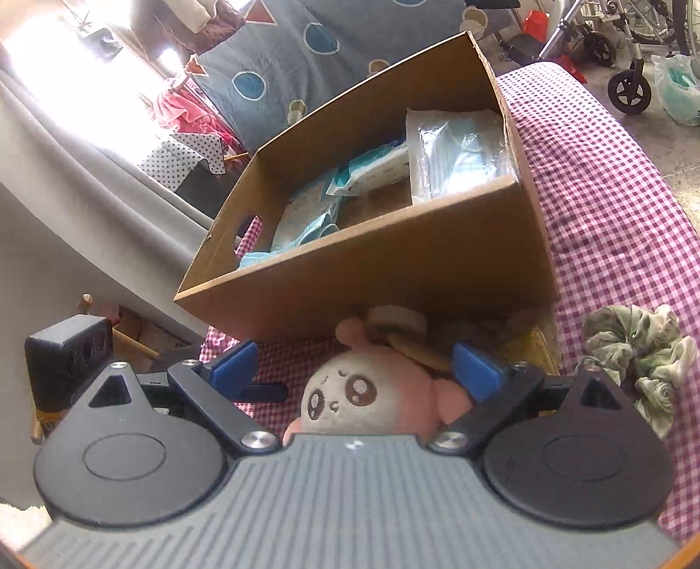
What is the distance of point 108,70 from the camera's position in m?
1.534

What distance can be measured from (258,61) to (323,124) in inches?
65.45

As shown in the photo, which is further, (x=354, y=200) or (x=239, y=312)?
(x=354, y=200)

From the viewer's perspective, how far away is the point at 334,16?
130.8 centimetres

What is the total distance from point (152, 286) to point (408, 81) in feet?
4.339

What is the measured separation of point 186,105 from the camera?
1.976m

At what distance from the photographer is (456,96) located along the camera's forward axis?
1.255 feet

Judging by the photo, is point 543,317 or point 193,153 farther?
point 193,153

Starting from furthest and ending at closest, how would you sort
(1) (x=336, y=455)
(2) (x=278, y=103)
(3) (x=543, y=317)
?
(2) (x=278, y=103)
(3) (x=543, y=317)
(1) (x=336, y=455)

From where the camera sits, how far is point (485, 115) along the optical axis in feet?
1.213

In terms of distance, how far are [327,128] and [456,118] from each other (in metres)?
0.198

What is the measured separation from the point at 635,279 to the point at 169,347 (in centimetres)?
177.1

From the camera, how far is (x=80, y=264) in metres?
1.052

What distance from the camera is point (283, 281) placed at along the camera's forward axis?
0.247 metres

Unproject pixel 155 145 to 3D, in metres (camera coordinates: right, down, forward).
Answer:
(-1.072, -0.688, 1.435)

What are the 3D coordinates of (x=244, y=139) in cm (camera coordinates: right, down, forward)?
(-82.3, -99.9, 222.1)

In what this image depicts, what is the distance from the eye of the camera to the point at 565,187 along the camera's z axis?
0.268 metres
